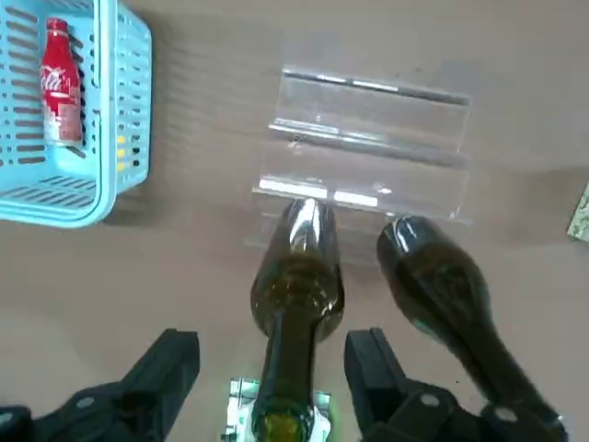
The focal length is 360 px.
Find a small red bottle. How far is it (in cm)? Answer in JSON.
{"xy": [60, 75], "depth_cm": 53.1}
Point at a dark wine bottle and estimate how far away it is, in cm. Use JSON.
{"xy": [297, 290], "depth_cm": 24.3}
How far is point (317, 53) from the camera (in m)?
0.543
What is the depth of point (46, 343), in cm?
71.0
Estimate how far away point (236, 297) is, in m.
0.658
